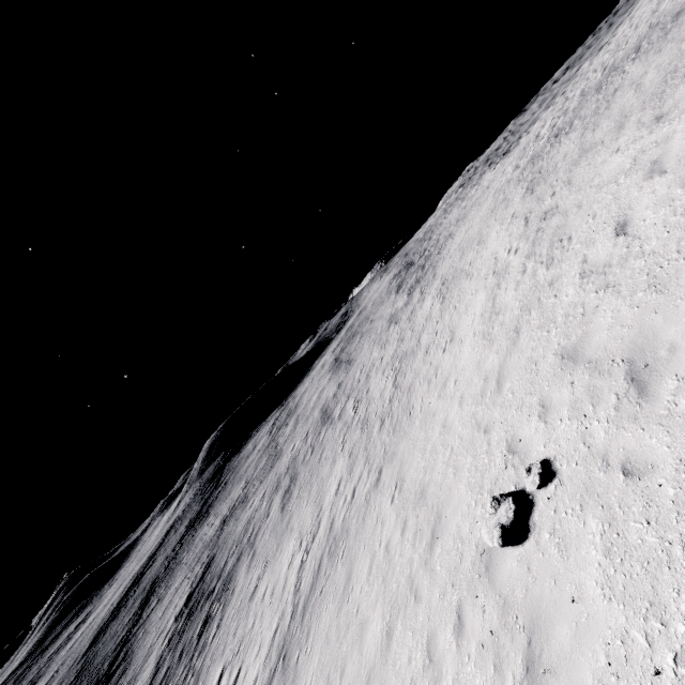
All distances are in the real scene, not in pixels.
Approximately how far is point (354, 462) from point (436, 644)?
502 inches

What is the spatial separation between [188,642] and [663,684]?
3720 centimetres

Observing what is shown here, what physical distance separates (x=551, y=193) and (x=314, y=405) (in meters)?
35.1

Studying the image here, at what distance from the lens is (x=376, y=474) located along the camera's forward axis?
1537 cm

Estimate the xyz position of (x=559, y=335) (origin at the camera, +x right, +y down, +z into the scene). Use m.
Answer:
(4.77, -0.15, 7.54)

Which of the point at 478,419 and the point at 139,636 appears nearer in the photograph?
the point at 478,419

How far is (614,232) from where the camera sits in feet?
24.4

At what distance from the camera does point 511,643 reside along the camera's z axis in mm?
5086

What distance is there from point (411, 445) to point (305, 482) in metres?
16.3

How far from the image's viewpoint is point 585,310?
23.2 ft

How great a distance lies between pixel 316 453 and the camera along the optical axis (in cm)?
2906

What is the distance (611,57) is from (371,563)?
25.1 metres

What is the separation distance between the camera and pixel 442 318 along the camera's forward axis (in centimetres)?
1866

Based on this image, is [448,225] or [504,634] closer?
[504,634]

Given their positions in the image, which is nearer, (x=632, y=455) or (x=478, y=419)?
(x=632, y=455)

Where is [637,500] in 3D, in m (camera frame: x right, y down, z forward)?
(3.66, 1.96, 4.25)

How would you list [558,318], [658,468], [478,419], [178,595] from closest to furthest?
[658,468] < [558,318] < [478,419] < [178,595]

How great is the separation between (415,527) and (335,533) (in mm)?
8079

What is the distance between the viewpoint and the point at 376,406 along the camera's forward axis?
21.6m

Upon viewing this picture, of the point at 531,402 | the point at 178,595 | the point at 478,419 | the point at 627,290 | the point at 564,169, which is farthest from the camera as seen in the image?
the point at 178,595

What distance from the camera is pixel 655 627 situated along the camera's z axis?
11.4 feet

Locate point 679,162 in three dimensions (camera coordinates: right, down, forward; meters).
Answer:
(6.40, -3.43, 6.51)

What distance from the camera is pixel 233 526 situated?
39125 mm
